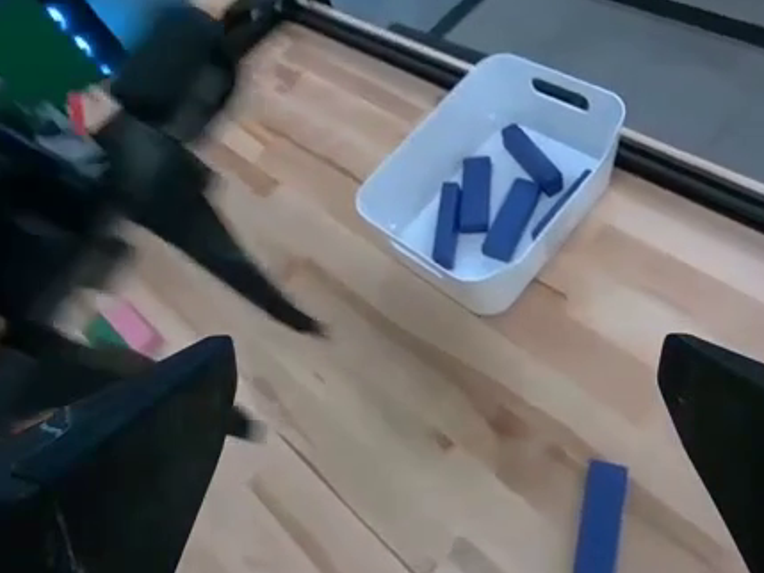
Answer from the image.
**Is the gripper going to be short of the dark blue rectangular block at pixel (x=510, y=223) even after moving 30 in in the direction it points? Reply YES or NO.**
NO

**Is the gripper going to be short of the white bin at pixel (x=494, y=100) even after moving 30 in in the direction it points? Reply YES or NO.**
NO

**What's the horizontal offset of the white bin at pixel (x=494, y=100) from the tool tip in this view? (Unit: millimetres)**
It comes to 67 mm to the right.

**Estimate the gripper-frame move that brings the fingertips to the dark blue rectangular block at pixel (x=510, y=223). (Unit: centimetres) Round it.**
Measured from the fingertips in the gripper's frame, the dark blue rectangular block at pixel (x=510, y=223) lies 8 cm to the right, 8 cm down and 37 cm forward.

